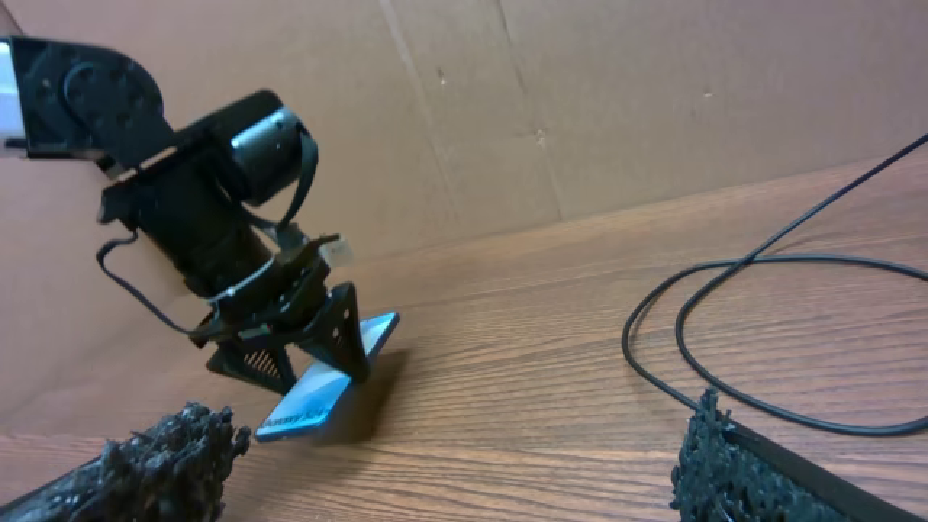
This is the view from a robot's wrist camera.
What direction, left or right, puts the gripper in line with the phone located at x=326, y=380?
left
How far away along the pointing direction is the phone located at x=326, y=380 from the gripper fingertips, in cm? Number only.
23.7
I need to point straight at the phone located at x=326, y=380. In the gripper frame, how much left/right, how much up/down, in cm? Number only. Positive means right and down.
(-11.1, 18.0)
